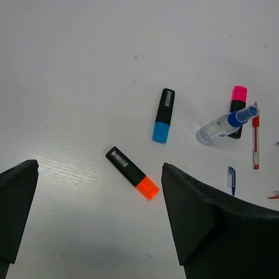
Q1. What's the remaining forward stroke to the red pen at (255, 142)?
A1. 194 millimeters.

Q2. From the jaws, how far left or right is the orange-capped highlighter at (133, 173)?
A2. 47 millimeters right.

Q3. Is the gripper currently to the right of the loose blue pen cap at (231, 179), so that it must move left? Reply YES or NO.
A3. NO.

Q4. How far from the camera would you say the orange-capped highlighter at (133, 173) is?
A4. 375 millimeters.

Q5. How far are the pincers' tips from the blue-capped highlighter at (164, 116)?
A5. 287 millimeters.

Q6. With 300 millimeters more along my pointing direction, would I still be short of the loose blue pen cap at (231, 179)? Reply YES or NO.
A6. NO.

